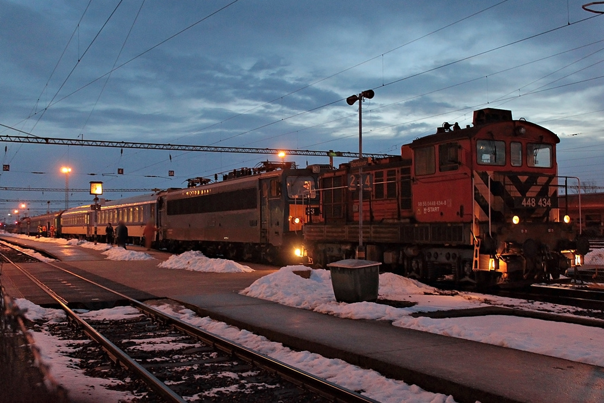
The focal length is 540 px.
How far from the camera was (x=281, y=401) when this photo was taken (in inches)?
226

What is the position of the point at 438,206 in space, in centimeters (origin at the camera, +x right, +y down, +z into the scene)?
(348, 12, 1379)

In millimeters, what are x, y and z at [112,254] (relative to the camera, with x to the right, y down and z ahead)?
(-10093, 2825, 28828)

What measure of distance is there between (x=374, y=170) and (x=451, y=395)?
37.5 ft

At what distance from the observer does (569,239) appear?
13367 mm

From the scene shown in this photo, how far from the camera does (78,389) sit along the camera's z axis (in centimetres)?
602

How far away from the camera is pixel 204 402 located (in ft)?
18.7

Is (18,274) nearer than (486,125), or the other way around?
(486,125)

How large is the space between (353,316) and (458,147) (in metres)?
5.53

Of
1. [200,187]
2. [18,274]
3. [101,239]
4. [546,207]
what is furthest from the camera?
[101,239]

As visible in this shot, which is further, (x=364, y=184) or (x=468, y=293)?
(x=364, y=184)

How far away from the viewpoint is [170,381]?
6.50 metres

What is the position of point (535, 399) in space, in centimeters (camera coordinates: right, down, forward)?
(218, 185, 504)

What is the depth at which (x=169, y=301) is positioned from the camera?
42.1ft

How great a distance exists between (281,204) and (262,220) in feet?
5.60

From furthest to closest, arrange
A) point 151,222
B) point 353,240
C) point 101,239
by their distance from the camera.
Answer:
point 101,239 → point 151,222 → point 353,240

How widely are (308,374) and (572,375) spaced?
2.86 meters

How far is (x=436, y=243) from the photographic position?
13719 millimetres

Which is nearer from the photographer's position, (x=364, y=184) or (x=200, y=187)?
(x=364, y=184)

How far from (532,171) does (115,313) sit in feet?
34.8

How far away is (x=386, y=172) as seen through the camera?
16.1m

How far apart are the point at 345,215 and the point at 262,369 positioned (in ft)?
36.7

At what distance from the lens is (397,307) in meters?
10.6
